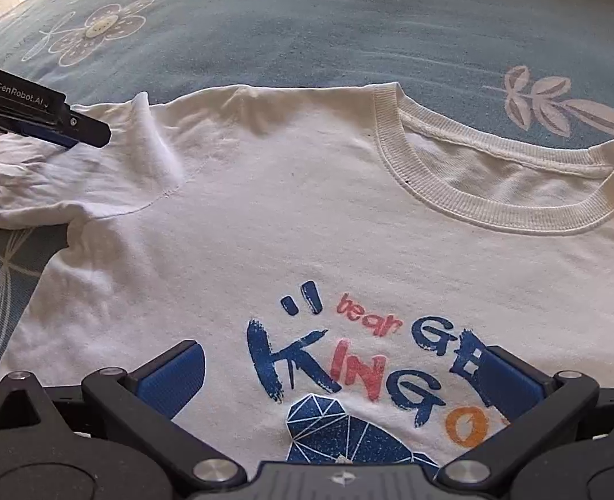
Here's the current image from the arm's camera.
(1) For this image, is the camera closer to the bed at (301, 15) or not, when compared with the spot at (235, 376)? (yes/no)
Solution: no
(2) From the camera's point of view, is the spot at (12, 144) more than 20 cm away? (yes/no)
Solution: yes
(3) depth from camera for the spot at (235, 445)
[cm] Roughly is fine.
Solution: 16 cm
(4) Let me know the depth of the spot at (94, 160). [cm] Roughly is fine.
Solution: 29 cm
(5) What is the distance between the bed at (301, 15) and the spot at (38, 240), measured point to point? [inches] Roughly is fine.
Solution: 12 in
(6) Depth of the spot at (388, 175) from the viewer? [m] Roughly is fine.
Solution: 0.24 m
